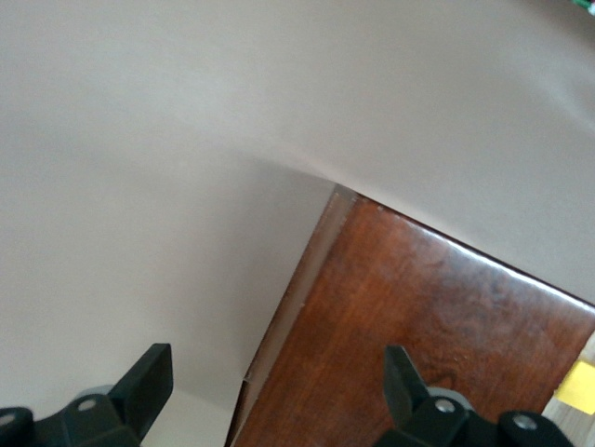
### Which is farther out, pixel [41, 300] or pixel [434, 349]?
Pixel [41, 300] is the farther one.

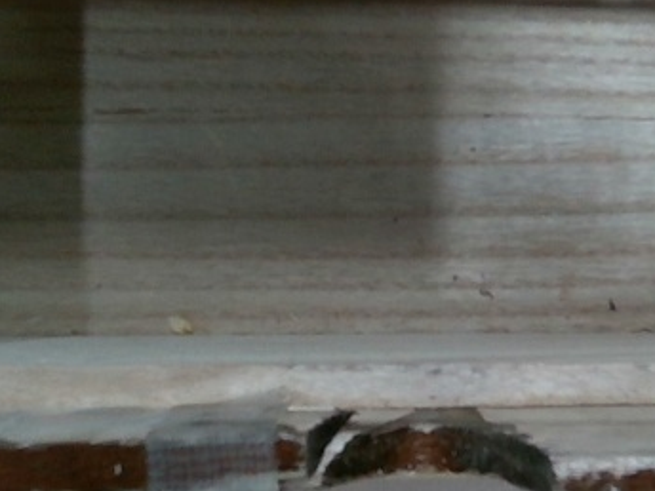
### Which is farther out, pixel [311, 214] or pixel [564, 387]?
Pixel [311, 214] is the farther one.

